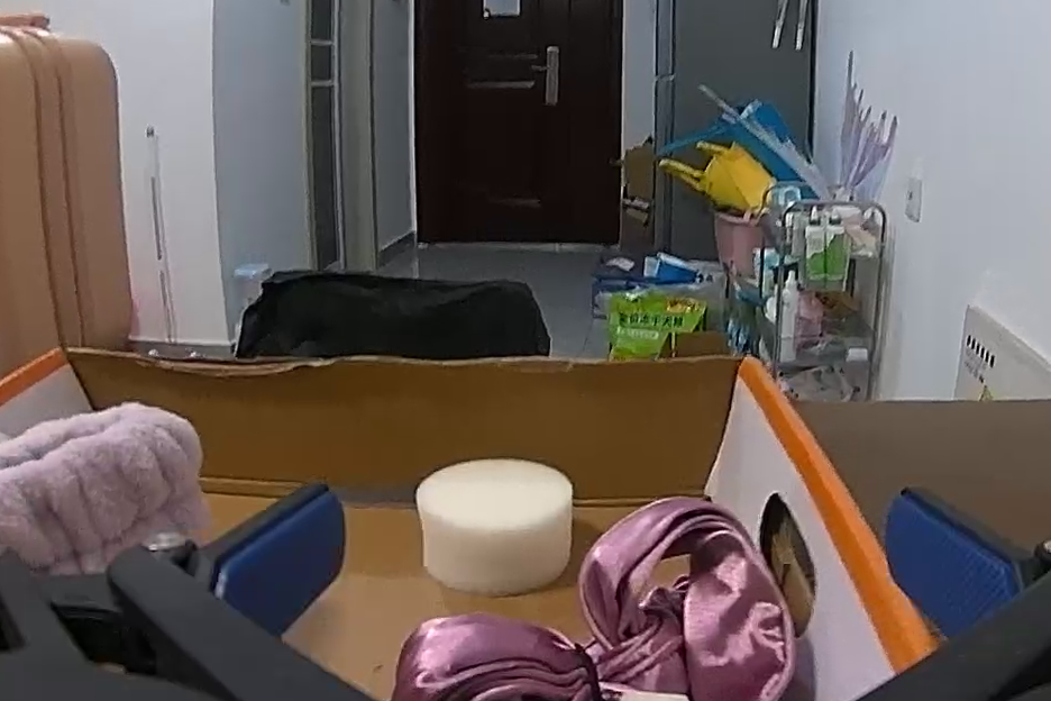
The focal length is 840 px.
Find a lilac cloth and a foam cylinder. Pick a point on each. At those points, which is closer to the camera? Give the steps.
Lilac cloth: at (80, 485), depth ≈ 19.5 cm
Foam cylinder: at (491, 524), depth ≈ 29.0 cm
Compare the depths: 19.5 < 29.0
Closer to the camera: lilac cloth
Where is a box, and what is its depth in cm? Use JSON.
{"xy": [841, 498], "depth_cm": 22.7}
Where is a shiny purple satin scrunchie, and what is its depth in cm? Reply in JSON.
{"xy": [617, 619], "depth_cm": 20.9}
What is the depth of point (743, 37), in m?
2.769
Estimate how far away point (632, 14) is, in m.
4.343
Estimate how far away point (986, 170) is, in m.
1.285
